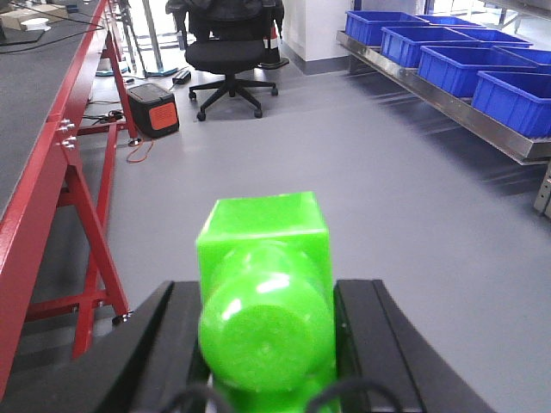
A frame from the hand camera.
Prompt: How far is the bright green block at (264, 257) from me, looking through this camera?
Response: The distance between the lens and the bright green block at (264, 257) is 0.09 m.

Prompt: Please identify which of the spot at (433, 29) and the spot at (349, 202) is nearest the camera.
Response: The spot at (433, 29) and the spot at (349, 202) differ in depth, and the closer of them is the spot at (349, 202).

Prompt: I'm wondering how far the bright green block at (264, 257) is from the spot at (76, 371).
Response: As the crow flies, the spot at (76, 371) to the bright green block at (264, 257) is 0.04 m.

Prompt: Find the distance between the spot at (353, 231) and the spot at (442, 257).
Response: The 3D distance between the spot at (353, 231) and the spot at (442, 257) comes to 0.37 m.

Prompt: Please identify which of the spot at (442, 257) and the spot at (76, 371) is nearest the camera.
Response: Of the spot at (76, 371) and the spot at (442, 257), the one nearer the lens is the spot at (76, 371).

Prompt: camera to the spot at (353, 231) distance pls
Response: The picture puts the spot at (353, 231) at a depth of 1.85 m.

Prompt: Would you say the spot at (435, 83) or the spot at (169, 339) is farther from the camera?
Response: From the camera's viewpoint, the farther of the spot at (435, 83) and the spot at (169, 339) is the spot at (435, 83).

